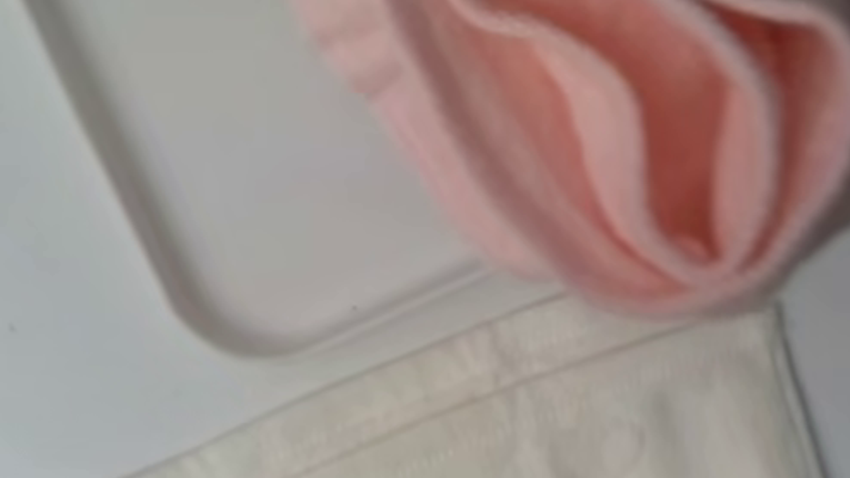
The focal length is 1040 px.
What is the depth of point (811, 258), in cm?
35.0
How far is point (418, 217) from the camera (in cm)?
33.9
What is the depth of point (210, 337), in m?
0.337
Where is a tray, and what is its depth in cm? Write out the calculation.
Pixel: (289, 232)
Edge pixels: (148, 258), (342, 85)
Size in pixels = √((342 - 148)² + (258 - 85)²) = 260 px
True size ≈ 8.3 cm
Distance from the camera = focal length × true size / size in pixels = 1040 × 8.3 / 260 = 33.2 cm
